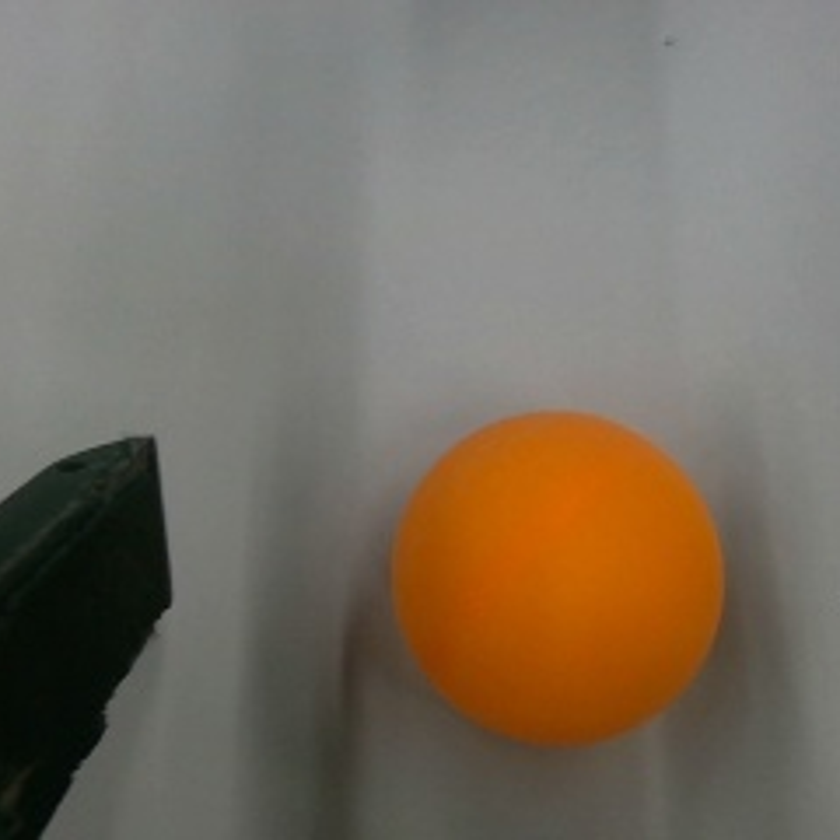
Query: Quick check: width of the orange ball at (558,568) in cm?
Result: Something like 3.9 centimetres.
Query: Estimate how far from the lens the orange ball at (558,568) is. Use cm.
Result: Around 8.2 centimetres.
